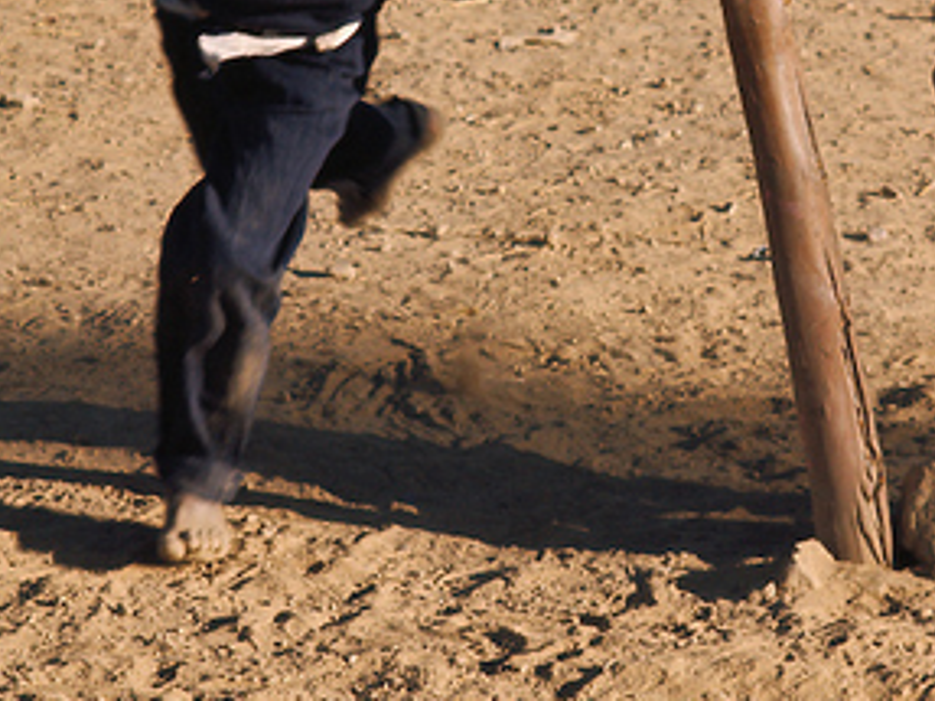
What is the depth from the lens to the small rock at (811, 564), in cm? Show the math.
Edges: (804, 539), (803, 595)
Actual span parallel to the image plane ~ 8.8 cm
Span in the image = sqrt((804 - 803)**2 + (595 - 539)**2) = 56 px
Focal length ~ 3920 px
Distance from the camera = focal length * actual span / span in the image = 3920 * 8.8 / 56 = 616.0 cm
